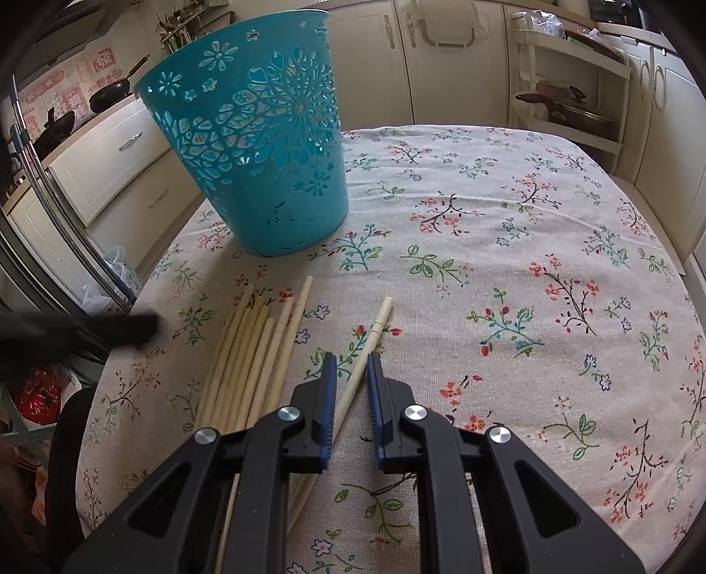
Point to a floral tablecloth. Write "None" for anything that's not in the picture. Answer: [508, 230]
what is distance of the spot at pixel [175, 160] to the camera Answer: 1.024 m.
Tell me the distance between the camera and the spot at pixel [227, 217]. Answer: 0.169 m.
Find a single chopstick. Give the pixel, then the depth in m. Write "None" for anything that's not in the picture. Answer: [373, 340], 0.135 m
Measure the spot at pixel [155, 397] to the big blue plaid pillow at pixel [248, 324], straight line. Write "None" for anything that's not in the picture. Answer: None
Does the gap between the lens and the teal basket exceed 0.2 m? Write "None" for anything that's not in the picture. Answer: No.
